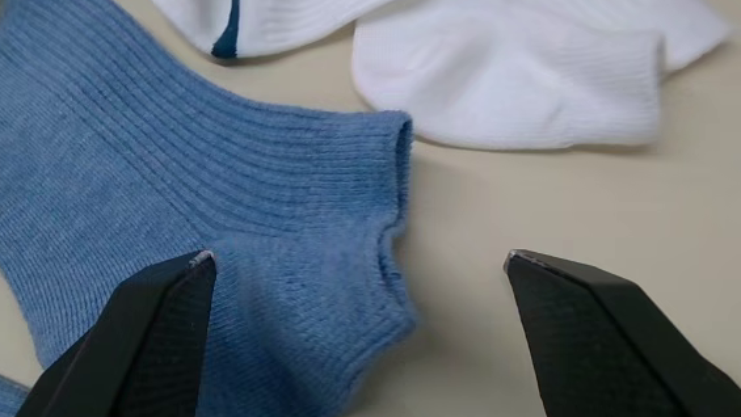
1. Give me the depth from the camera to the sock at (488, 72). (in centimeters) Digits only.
13.6
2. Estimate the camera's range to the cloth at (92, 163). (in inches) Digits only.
5.6
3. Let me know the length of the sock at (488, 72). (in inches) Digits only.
3.3
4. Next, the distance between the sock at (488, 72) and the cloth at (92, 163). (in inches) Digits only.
4.4
